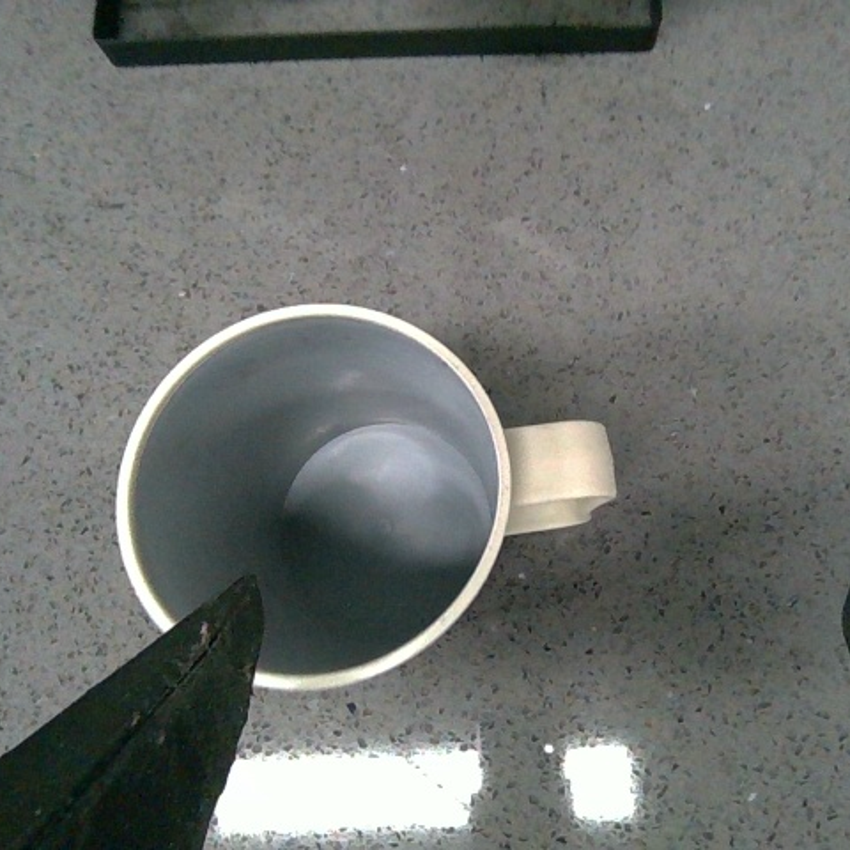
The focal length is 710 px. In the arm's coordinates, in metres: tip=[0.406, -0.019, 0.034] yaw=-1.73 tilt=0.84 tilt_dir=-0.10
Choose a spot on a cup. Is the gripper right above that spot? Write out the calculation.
Cup: at (317, 452)
Spot straight below the gripper: (528, 632)
Error right in the image ≈ -0.072 m
Error up in the image ≈ 0.058 m
Image right, in the arm's axes = (cos(yaw), sin(yaw)) = (cos(-1.73), sin(-1.73)) = (-0.159, -0.987)
Image up, in the arm's axes = (-sin(yaw), cos(yaw)) = (0.987, -0.159)
Move = error right · image right + error up · image up = -0.072 · (-0.159, -0.987) + 0.058 · (0.987, -0.159) = (0.069, 0.062) m
Target = tip + move = (0.406, -0.019) + (0.069, 0.062) = (0.475, 0.043) m
Length of the move = √(0.069² + 0.062²) = 0.093 m
Lined up (within 0.02 m)? 0.093 ≥ 0.02, so no
